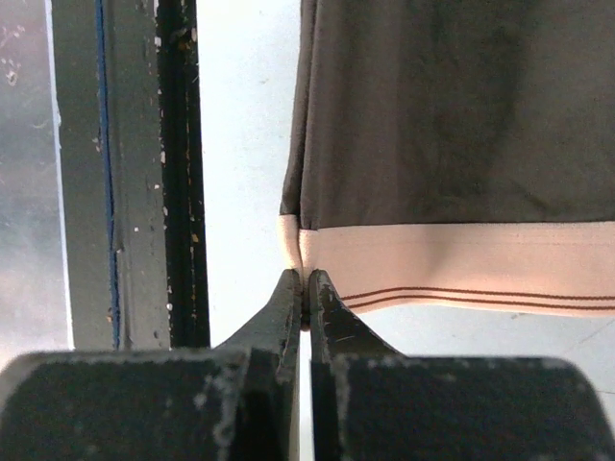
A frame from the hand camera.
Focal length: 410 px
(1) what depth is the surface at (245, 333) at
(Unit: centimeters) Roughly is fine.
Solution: 9 cm from the camera.
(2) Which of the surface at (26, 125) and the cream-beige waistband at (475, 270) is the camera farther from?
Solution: The more distant is the surface at (26, 125).
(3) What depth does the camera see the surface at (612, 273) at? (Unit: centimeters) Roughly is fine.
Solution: Close to 15 cm.
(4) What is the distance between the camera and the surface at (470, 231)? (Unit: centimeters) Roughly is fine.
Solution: 17 cm, roughly.
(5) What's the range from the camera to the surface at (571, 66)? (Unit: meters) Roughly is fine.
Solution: Around 0.15 m.
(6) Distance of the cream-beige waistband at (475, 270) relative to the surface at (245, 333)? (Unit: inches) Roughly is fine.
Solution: Best guess: 5 in.
